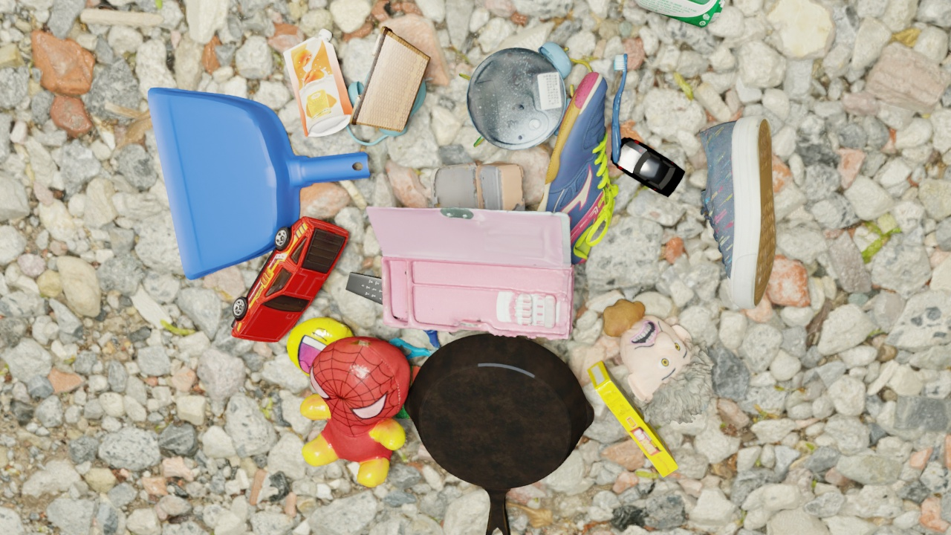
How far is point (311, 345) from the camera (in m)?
0.89
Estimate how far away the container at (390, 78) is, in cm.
78.4
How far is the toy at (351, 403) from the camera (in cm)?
88.0
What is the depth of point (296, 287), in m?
0.84
